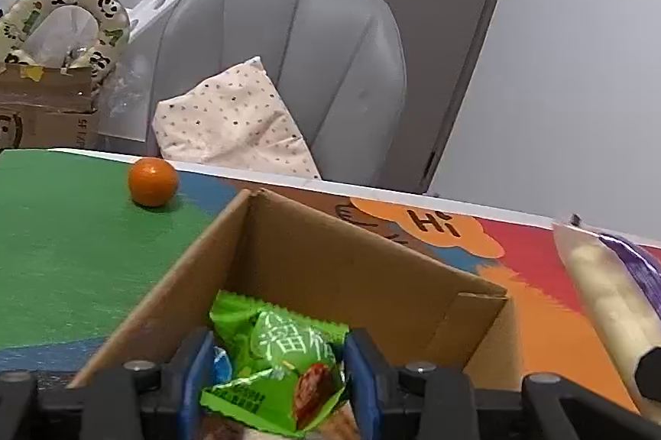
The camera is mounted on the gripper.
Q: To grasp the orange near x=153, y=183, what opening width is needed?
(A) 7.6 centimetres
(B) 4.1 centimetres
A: B
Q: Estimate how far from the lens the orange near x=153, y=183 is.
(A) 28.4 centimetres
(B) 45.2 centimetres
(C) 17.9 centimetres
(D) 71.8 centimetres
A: B
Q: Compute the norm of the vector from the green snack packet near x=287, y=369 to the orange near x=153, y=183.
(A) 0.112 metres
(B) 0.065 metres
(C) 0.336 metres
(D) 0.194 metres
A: C
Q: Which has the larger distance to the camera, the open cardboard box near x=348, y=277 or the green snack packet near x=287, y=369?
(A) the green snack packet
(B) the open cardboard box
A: B
